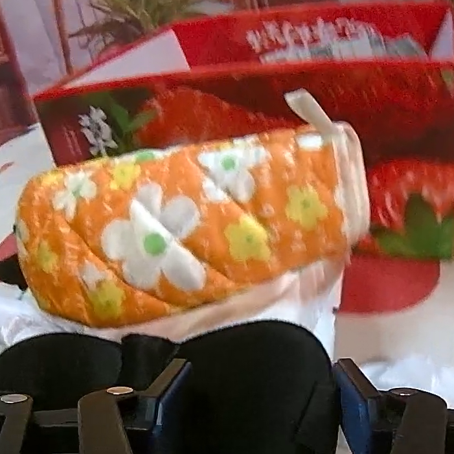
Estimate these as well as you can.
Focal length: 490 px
Q: To set a cup down right next to the red strawberry box located at (383, 67), which side of the image should it go on, left or right?
A: right
Q: Of the two sideways gaps around the orange flowered pouch, is the gap to the left border the larger one?
A: no
Q: If a printed copy of the photo were rotated by 180 degrees twice, where would the orange flowered pouch be, left or right?
A: left
